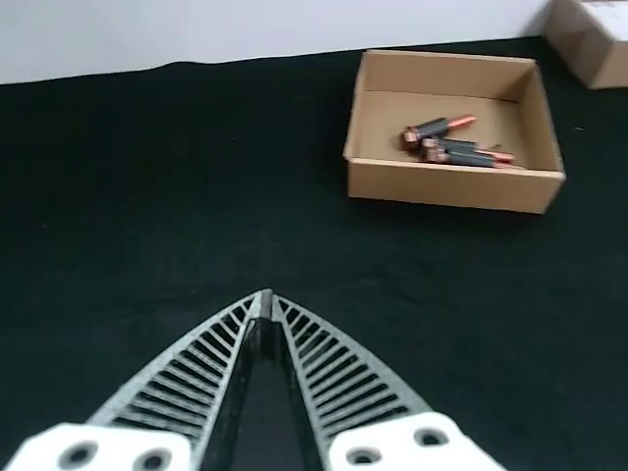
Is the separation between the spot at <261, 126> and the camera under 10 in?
no
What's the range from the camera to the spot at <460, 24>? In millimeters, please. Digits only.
484
